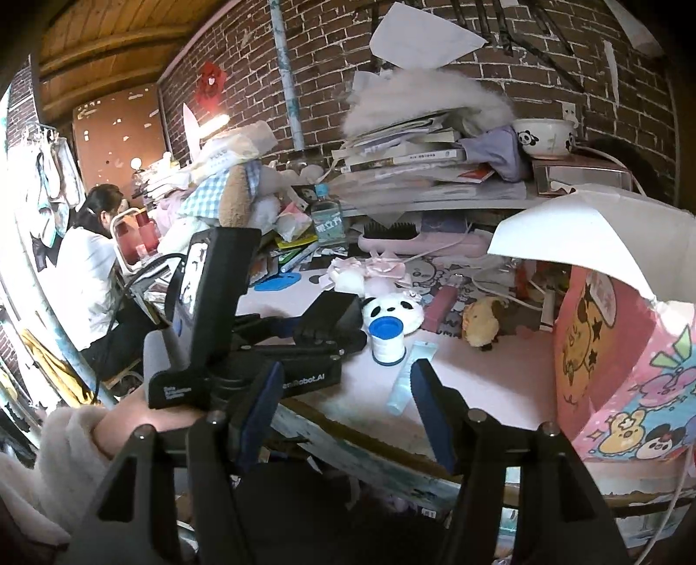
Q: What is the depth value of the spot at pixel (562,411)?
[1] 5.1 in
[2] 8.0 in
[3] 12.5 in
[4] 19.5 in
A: 1
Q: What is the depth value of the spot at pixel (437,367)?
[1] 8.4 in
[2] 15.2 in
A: 1
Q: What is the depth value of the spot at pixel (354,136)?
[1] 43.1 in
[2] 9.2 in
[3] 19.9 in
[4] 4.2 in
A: 3
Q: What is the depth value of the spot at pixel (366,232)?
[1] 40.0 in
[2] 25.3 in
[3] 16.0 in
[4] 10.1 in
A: 3
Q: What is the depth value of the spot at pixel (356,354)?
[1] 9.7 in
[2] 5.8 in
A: 1
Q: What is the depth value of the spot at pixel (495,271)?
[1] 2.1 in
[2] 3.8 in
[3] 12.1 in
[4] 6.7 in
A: 3
